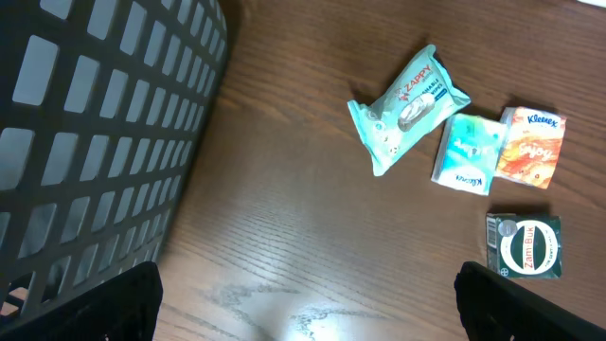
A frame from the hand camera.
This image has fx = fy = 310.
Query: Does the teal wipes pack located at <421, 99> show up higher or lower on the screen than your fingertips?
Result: Higher.
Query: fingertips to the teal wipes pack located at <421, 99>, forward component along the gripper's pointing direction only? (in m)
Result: Approximately 0.225m.
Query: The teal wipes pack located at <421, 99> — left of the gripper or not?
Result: No.
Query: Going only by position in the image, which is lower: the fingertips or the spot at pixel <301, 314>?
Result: The spot at pixel <301, 314>.
